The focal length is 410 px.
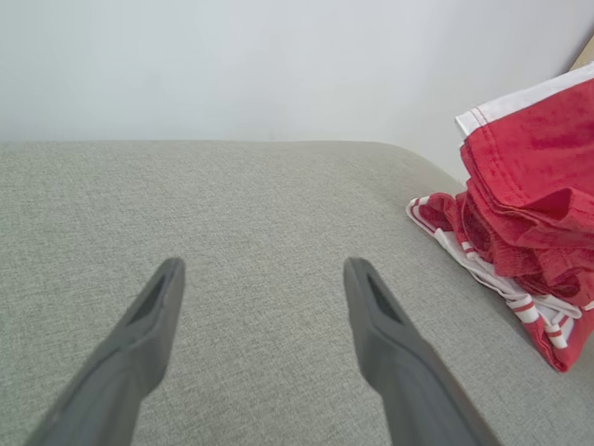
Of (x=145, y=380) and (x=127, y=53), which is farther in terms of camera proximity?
(x=127, y=53)

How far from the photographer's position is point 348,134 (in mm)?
737

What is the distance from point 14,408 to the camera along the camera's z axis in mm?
131

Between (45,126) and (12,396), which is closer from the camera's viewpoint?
(12,396)

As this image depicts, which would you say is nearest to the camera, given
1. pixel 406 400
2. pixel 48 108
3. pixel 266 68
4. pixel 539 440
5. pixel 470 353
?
pixel 406 400

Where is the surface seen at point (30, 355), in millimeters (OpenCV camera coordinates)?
(-106, 53, 147)

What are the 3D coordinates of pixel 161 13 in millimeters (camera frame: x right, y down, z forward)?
(-148, -231, 427)

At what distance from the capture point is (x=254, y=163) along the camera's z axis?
36.8cm

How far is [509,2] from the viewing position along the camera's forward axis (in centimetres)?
76.0

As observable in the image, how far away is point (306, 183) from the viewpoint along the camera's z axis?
0.361 metres

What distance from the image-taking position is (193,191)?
28.6 centimetres

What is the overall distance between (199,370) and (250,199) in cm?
15.4

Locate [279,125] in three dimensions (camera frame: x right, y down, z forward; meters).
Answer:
(-0.028, -0.152, 0.628)

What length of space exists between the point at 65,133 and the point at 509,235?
0.459m

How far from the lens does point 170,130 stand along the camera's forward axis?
1.714ft

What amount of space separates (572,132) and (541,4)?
2.271 feet

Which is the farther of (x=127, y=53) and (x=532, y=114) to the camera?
(x=127, y=53)

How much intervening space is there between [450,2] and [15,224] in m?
0.717

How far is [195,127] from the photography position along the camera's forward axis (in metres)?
0.542

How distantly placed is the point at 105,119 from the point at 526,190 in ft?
1.430

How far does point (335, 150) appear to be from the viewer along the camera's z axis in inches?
18.72

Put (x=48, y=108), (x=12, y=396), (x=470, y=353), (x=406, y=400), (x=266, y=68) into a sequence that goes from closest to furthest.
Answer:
(x=406, y=400) < (x=12, y=396) < (x=470, y=353) < (x=48, y=108) < (x=266, y=68)

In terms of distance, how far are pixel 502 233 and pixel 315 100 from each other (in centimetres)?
41.0
